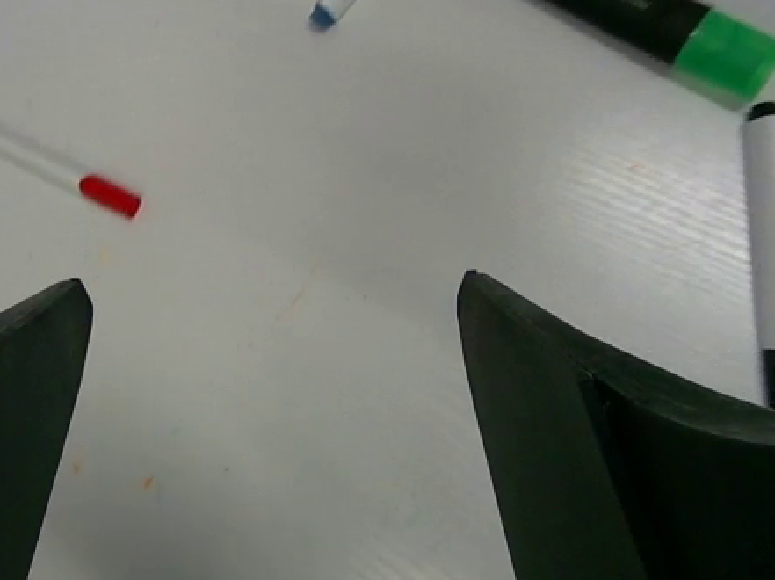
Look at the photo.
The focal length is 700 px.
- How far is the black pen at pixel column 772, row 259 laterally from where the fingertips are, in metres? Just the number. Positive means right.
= +0.177
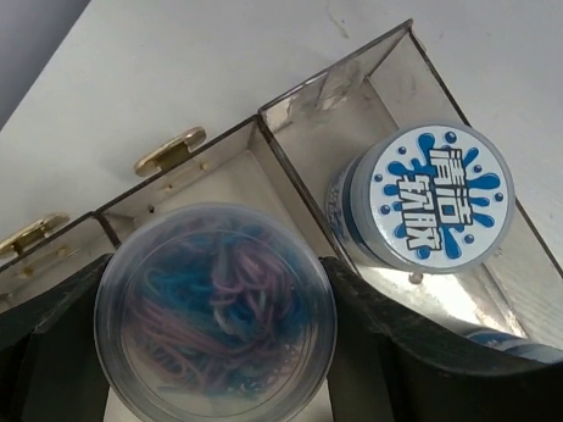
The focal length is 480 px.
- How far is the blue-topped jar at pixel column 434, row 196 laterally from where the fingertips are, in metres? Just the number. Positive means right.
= +0.085
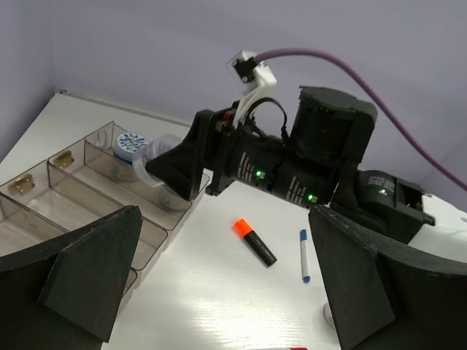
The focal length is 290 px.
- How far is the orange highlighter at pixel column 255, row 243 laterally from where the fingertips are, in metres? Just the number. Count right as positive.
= +0.044
